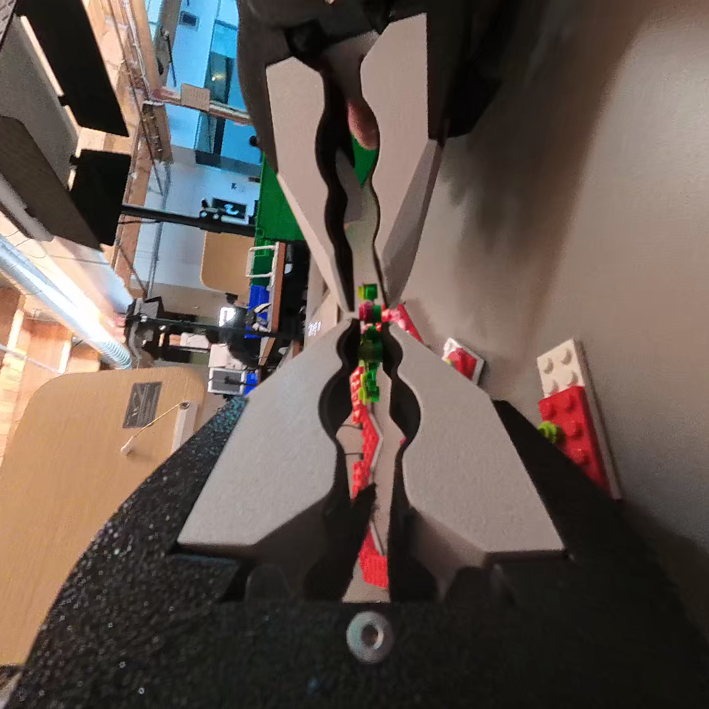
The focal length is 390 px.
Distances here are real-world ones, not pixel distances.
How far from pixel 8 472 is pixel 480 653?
646mm

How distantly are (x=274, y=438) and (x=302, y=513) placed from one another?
0.02 meters

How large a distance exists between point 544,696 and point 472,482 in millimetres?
34

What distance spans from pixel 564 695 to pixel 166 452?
0.54 metres

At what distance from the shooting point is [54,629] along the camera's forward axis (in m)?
0.05

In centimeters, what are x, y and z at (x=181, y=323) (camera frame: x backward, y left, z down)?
(-165.9, 71.2, -12.3)

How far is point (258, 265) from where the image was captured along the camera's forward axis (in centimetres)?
217.1

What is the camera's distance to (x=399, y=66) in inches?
5.63

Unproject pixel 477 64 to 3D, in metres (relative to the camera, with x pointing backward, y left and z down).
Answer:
(-0.210, -0.066, -0.153)

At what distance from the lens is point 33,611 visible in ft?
1.36

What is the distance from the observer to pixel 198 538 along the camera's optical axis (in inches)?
2.55

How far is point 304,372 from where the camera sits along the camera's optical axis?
0.10 m

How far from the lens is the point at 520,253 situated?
15.7 cm

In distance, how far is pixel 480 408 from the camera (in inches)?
3.62

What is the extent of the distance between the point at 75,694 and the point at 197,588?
0.64 inches

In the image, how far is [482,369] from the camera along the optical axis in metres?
0.17

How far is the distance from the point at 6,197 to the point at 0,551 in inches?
16.64

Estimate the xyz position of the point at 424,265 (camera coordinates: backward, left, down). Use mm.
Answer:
(-246, -45, -55)
